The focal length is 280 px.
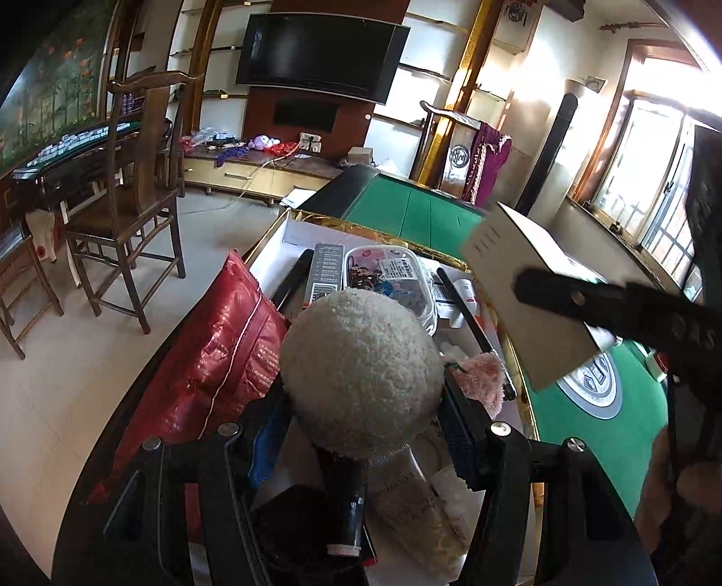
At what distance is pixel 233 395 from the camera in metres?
0.11

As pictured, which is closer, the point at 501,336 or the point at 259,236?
the point at 501,336

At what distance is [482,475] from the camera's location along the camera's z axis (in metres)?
0.06

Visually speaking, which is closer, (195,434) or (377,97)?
(195,434)

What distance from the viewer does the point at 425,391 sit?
0.293 ft

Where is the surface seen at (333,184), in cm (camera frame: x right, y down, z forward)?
(-5.4, -22.2, 47.3)

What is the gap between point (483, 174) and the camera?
105.0cm

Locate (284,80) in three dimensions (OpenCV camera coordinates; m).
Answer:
(-0.583, -1.665, 1.487)

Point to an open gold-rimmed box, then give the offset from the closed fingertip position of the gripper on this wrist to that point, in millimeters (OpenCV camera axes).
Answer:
(298, 235), offset (-65, -107, 140)

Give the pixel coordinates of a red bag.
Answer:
[212,361]

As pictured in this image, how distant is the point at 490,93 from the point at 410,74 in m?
0.60

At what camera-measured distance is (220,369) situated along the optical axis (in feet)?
0.36

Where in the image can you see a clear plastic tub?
(388, 280)

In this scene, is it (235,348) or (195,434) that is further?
(235,348)

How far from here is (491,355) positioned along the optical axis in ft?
0.52

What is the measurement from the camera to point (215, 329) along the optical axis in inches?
4.55

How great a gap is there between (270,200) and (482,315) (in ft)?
6.27

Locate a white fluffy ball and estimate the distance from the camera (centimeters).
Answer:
(361,370), 8.5 centimeters

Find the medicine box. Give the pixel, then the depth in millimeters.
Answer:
(500, 263), 136 millimeters

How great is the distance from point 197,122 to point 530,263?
2758 mm

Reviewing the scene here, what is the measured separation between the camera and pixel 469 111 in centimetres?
153.9

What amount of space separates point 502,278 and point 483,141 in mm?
1153
